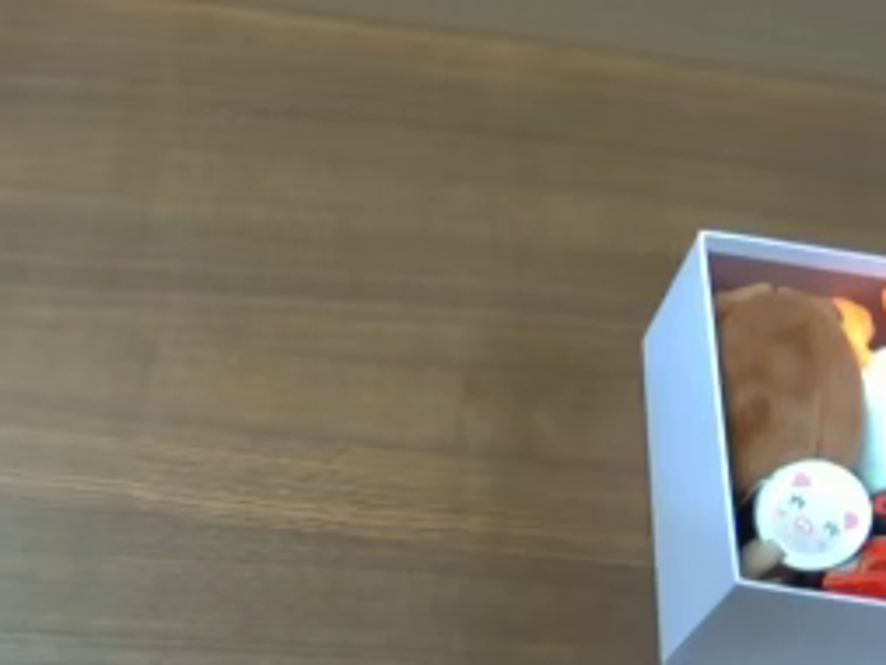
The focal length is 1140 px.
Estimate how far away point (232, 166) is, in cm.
67.0
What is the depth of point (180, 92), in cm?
70.0
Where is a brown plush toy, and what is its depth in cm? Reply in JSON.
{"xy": [789, 362], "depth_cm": 51.4}
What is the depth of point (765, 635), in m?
0.483
